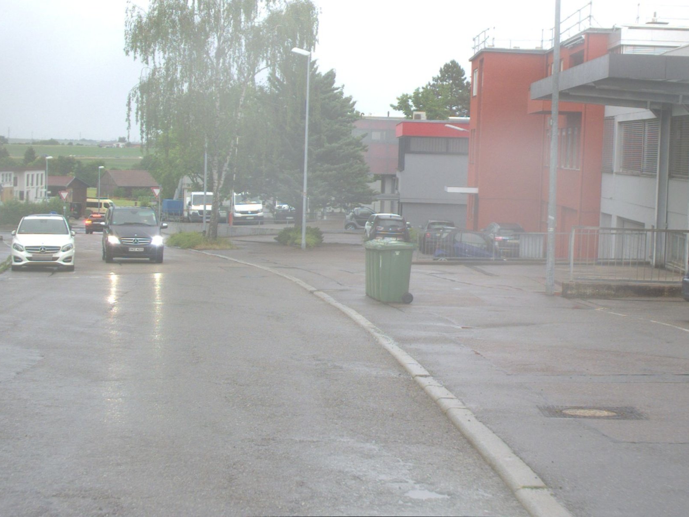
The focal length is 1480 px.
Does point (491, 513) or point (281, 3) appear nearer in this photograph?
point (491, 513)

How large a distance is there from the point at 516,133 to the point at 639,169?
18.0 metres

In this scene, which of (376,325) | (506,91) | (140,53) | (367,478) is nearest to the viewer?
(367,478)

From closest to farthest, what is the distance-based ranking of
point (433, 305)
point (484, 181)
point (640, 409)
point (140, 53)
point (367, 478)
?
point (367, 478)
point (640, 409)
point (433, 305)
point (140, 53)
point (484, 181)

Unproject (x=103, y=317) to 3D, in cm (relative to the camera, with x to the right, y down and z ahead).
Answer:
(-367, 89, 2249)

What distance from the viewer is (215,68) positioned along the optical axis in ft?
217

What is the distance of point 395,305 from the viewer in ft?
84.7

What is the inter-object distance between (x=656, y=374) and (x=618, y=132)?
4349 centimetres

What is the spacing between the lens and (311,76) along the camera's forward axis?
2535 inches

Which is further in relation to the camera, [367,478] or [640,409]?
[640,409]

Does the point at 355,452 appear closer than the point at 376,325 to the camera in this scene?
Yes

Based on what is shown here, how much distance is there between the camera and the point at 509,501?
8.19m

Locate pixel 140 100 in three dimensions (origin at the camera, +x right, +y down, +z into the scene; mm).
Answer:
(-9205, -7082, 66568)

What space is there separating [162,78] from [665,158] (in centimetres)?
2547

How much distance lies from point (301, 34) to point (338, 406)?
171 ft

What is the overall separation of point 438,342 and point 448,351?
4.25ft

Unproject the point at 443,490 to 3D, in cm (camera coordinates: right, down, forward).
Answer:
(58, 134, 861)

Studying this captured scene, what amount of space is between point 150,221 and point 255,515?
139 ft

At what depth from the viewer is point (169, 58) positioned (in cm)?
6518

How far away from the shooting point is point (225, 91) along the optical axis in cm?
6497

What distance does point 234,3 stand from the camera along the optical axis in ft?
217

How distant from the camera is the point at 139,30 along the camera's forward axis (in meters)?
66.4

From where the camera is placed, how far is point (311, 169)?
66.3 meters
